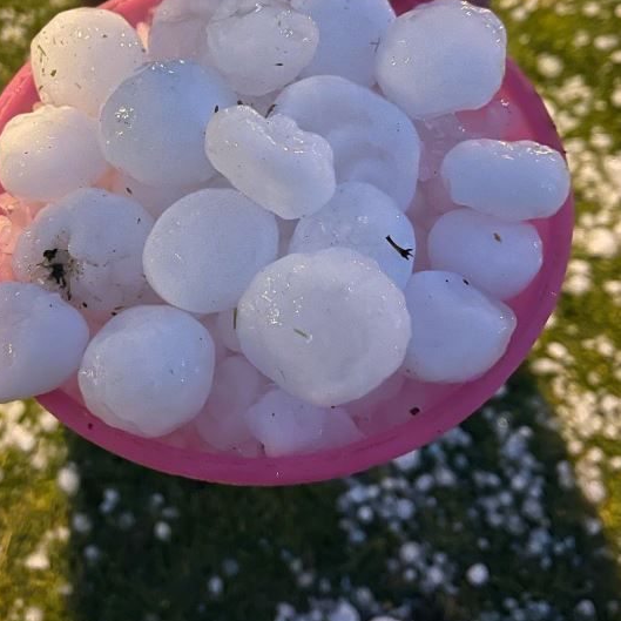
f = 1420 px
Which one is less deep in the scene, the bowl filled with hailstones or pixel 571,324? bowl filled with hailstones
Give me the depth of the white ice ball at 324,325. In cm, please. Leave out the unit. 41.7
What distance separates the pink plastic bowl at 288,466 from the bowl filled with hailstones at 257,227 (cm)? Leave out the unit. 7.3
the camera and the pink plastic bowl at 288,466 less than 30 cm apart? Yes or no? No.
